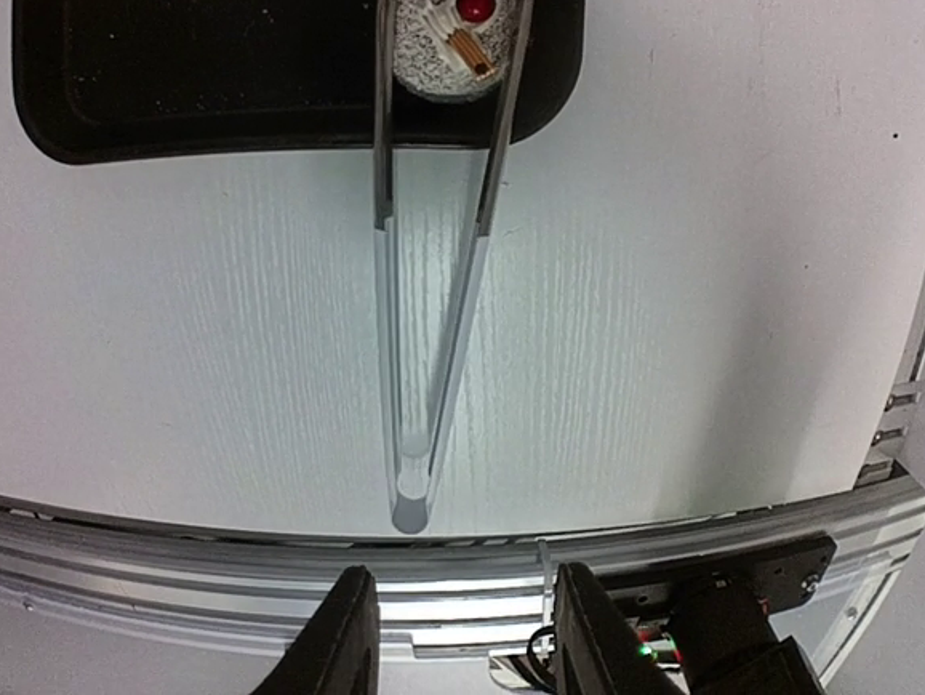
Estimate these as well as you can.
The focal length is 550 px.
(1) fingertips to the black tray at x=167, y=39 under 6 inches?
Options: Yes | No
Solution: No
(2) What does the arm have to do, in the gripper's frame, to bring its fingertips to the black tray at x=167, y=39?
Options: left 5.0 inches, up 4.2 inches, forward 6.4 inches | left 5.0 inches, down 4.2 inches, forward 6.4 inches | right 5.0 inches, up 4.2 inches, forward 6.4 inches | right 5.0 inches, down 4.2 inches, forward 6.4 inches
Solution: left 5.0 inches, up 4.2 inches, forward 6.4 inches
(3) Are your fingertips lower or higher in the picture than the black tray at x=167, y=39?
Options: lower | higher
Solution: lower
